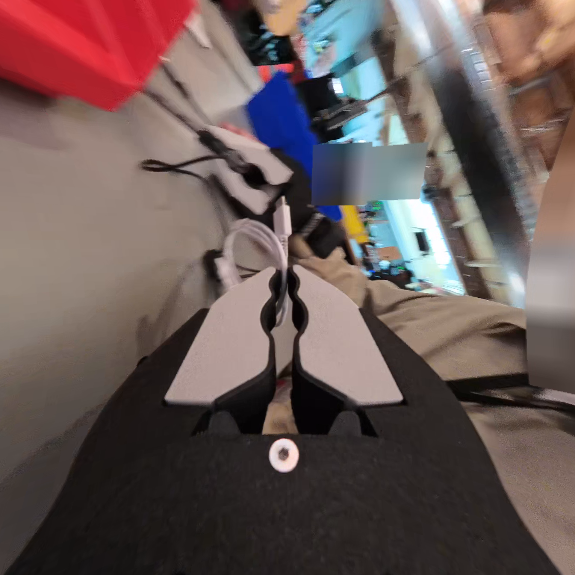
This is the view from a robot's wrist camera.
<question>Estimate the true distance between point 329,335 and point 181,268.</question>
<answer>15.4 centimeters</answer>
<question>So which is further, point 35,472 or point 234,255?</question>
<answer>Point 234,255 is deeper.</answer>
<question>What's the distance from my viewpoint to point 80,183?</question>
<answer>Maybe 14.5 centimeters.</answer>
